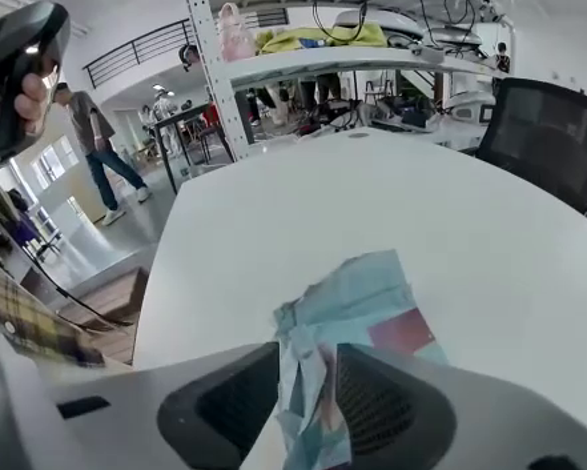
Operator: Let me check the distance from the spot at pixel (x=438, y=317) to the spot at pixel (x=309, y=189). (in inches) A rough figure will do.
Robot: Approx. 10 inches
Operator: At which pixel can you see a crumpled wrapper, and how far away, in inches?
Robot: (x=360, y=300), 5 inches
